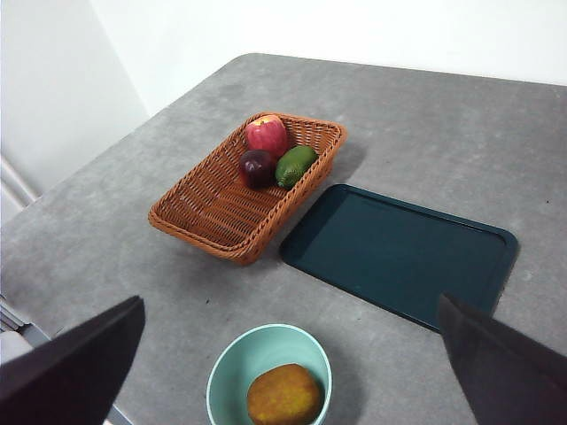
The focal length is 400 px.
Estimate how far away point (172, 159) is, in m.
0.778
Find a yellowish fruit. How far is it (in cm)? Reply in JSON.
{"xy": [283, 395], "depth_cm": 37.8}
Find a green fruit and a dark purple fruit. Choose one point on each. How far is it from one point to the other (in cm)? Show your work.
Green fruit: pixel (294, 165), depth ≈ 59.2 cm
Dark purple fruit: pixel (257, 166), depth ≈ 60.4 cm
Offset in the image plane ≈ 5.6 cm
Depth offset = 60.4 - 59.2 = 1.2 cm
Total distance = sqrt(offset in the image plane^2 + depth offset^2) = sqrt(5.6^2 + 1.2^2) = 5.7 cm
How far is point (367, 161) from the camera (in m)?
0.652
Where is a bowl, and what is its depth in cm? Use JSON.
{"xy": [232, 372], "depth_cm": 42.0}
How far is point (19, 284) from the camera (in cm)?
62.4
